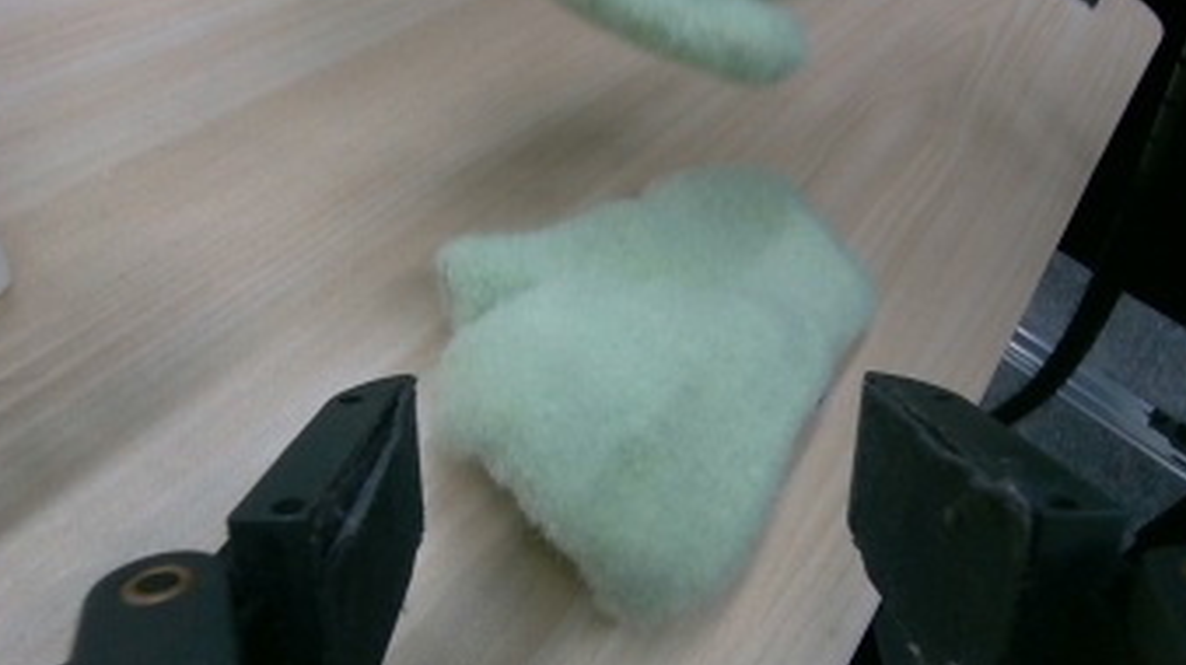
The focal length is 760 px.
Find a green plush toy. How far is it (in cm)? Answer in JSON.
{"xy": [687, 29], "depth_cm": 15.0}
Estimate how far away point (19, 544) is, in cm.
12.5
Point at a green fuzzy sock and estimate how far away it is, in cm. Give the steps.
Pixel: (659, 320)
Opposite edges: (533, 236), (780, 478)
Apparent size = √((780 − 533)² + (478 − 236)²) = 346 px
Real size ≈ 7.1 cm
Depth = focal length × real size ÷ apparent size = 760 × 7.1 ÷ 346 = 15.6 cm
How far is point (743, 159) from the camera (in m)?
0.225
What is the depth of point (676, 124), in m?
0.228
